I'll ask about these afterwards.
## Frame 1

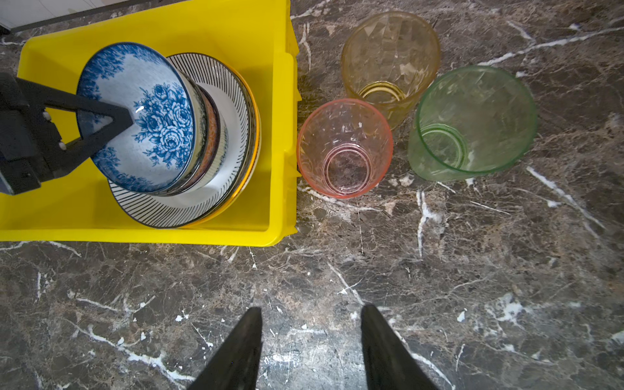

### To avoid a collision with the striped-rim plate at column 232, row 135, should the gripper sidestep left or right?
right

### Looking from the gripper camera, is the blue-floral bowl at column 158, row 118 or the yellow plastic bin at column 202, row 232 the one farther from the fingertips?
blue-floral bowl

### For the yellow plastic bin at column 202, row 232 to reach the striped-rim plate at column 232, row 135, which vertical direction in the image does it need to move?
up

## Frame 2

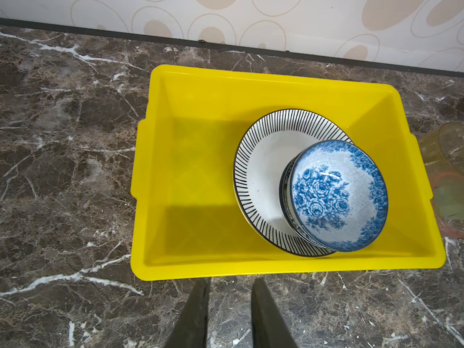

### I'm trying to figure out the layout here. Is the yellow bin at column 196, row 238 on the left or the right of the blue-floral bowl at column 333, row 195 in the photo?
left

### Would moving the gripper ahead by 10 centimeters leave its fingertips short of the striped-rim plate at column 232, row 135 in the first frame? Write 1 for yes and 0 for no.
1

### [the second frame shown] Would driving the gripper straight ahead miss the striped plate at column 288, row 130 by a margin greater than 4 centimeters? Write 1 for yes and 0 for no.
1

